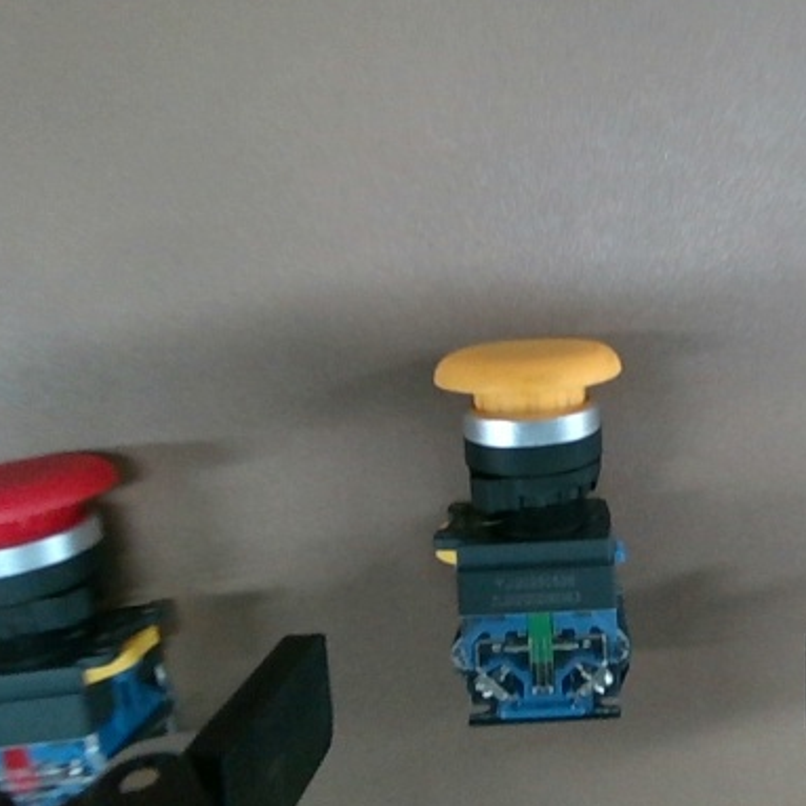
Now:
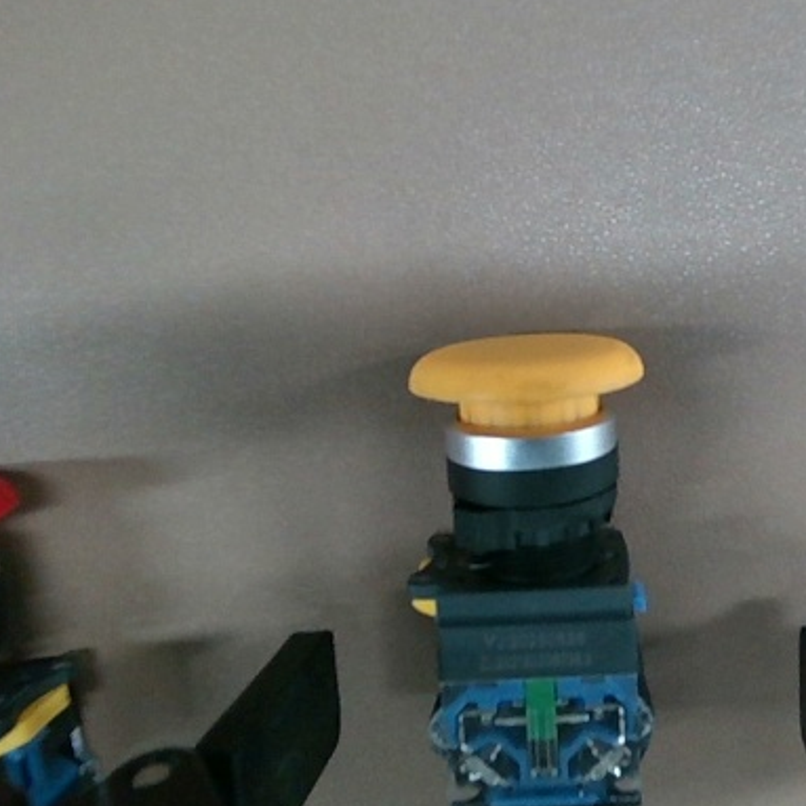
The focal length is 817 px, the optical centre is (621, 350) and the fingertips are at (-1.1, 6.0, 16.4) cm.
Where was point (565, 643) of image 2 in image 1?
[558, 584]
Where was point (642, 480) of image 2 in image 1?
[622, 458]
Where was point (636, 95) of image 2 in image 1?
[616, 143]
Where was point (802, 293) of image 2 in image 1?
[754, 304]
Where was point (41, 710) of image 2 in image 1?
[139, 642]
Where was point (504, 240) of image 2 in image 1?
[508, 263]
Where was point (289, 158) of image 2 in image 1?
[331, 196]
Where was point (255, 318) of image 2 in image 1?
[305, 327]
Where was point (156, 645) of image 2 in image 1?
[225, 596]
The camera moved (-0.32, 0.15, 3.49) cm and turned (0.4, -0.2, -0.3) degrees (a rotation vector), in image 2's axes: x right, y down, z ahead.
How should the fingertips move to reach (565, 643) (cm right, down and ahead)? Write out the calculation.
Same point in image 1: (558, 584)
Lens distortion: small
With the camera's turn undone = (558, 584) rotated by (-0.4, 0.2, 0.3) degrees = (560, 590)
Disparity in y = 590 - 643 = -53 px
Pixels from centre = 590 - 350 = 240 px
Depth = (focal length × move down - pixels from centre × move ahead) / disparity = (817 × 0.15 - 240 × 3.49) / (-53) = (122.55 - 837.6) / (-53) = -715.05 / (-53) = 13.5 cm
Right of the camera = (x - centre x) × depth / focal length = (565 - 621) × 13.5 / 817 = -0.9 cm
Down from the camera = (y - centre y) × depth / focal length = (643 - 350) × 13.5 / 817 = 4.8 cm
From the fingertips = (right, down, depth) - fingertips = (-0.9, 4.8, 13.5) - (-1.1, 6.0, 16.4) = (0.2, -1.2, -2.9) cm
Is that point where the fingertips would close? maybe
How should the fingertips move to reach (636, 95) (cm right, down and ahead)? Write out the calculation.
Same point in image 1: (616, 143)
Lens distortion: small
With the camera's turn undone = (616, 143) rotated by (-0.4, 0.2, 0.3) degrees = (620, 149)
Disparity in y = 149 - 95 = 54 px
Pixels from centre = 149 - 350 = -201 px
Depth = (focal length × move down - pixels from centre × move ahead) / disparity = (817 × 0.15 - (-201) × 3.49) / 54 = (122.55 - (-701.49)) / 54 = 824.04 / 54 = 15.3 cm
Right of the camera = (x - centre x) × depth / focal length = (636 - 621) × 15.3 / 817 = 0.3 cm
Down from the camera = (y - centre y) × depth / focal length = (95 - 350) × 15.3 / 817 = -4.8 cm
From the fingertips = (right, down, depth) - fingertips = (0.3, -4.8, 15.3) - (-1.1, 6.0, 16.4) = (1.4, -10.8, -1.1) cm
Is that point where the fingertips would close? no
